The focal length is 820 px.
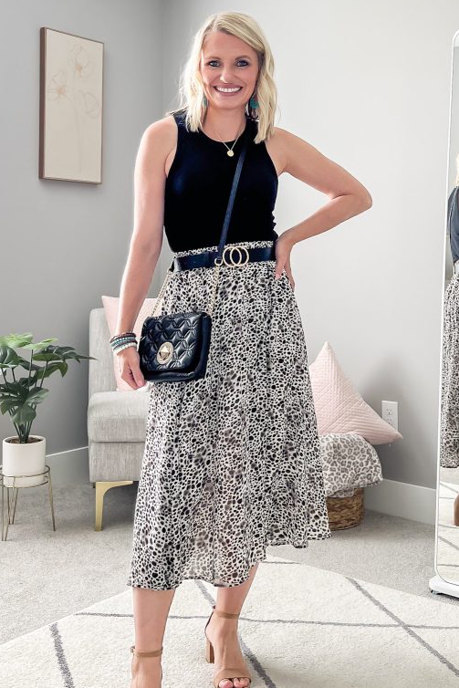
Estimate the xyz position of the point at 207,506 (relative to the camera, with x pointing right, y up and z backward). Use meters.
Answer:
(-0.05, -0.35, -1.73)

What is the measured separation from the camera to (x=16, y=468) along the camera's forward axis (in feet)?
9.80

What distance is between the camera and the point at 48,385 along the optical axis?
11.9 feet

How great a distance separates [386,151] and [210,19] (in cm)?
171

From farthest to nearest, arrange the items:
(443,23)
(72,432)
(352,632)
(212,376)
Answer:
(72,432)
(443,23)
(352,632)
(212,376)

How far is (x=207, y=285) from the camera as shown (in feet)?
5.71

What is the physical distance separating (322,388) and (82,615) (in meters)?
1.40

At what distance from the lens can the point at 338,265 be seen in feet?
11.4

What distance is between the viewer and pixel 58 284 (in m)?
3.64

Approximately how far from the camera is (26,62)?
134 inches

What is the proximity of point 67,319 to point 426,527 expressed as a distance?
5.84 feet

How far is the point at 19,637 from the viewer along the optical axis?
214 centimetres

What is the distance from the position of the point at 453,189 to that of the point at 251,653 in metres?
1.47

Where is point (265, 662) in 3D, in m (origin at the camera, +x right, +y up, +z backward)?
(0.09, -0.80, -2.04)

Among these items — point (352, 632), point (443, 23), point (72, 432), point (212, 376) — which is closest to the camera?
point (212, 376)

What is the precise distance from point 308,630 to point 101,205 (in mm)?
2269

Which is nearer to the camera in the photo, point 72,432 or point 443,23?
point 443,23

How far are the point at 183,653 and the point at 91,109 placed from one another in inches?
97.3

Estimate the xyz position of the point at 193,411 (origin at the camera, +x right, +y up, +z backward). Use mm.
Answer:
(-74, -140, -1702)

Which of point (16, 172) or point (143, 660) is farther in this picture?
point (16, 172)

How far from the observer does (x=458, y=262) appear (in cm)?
249

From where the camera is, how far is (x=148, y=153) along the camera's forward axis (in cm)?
172
